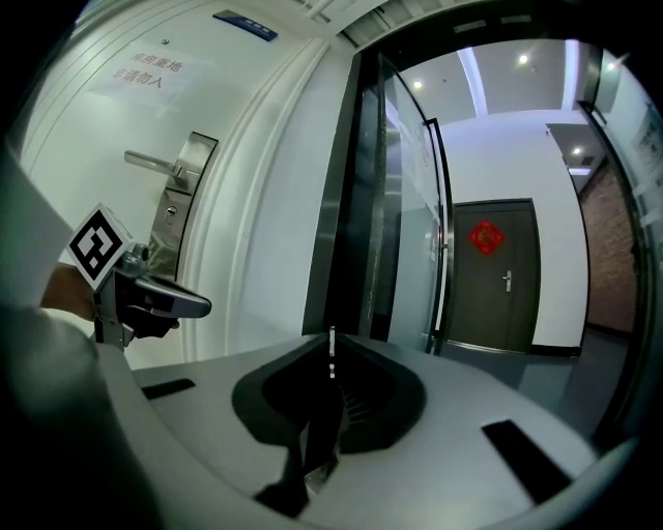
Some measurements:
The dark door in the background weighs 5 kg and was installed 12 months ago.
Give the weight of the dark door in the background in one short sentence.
The dark door in the background weighs 5 kg.
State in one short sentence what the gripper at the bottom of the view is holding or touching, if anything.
The gripper does not appear to be holding or touching anything.
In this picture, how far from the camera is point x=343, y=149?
439 mm
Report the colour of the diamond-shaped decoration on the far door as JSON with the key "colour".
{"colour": "red"}
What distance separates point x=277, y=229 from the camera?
350 mm
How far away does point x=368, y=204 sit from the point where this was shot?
364 mm
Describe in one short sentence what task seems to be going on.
Someone seems to be using a hand-held gripper device near a white door, possibly to open it.
